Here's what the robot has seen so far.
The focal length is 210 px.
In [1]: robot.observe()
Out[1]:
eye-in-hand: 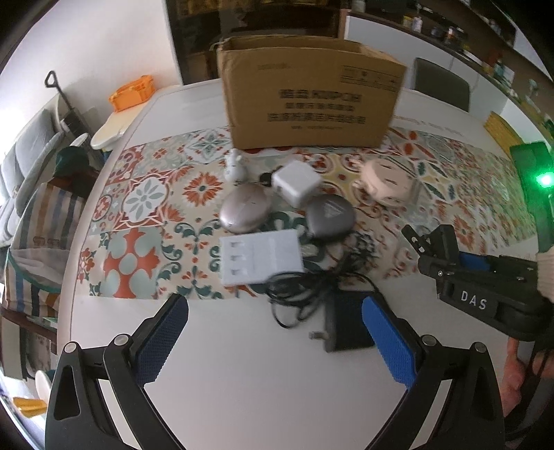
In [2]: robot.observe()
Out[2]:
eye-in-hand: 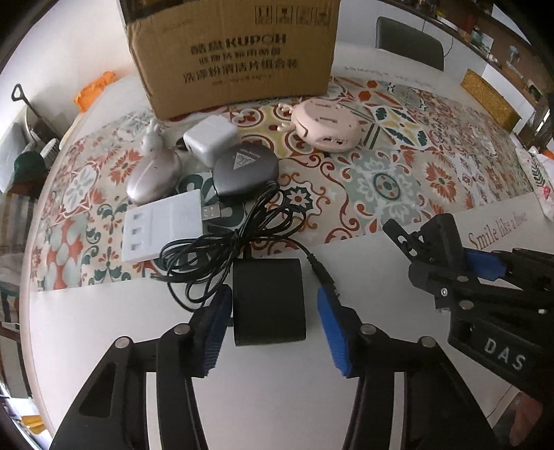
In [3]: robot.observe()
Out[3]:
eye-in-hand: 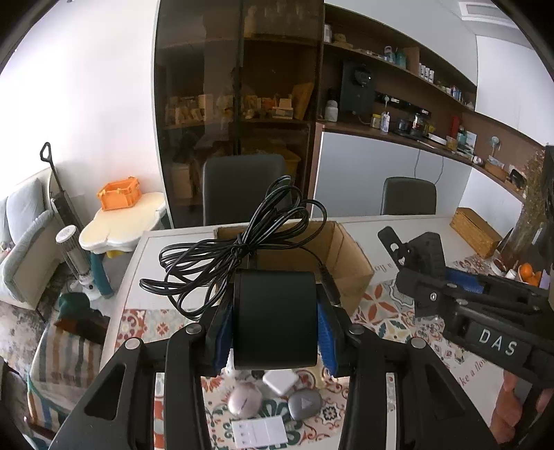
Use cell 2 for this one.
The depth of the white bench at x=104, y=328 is 12.7 centimetres.
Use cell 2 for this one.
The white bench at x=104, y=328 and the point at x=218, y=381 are 11.2 centimetres apart.
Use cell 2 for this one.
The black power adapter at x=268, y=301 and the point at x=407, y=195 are 16.7 centimetres apart.
